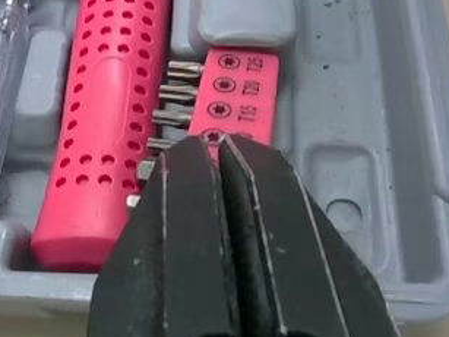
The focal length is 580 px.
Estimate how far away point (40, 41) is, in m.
0.132
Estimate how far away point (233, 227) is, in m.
0.076
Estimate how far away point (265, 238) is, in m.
0.066
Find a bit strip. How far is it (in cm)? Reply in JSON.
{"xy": [223, 94], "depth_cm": 11.5}
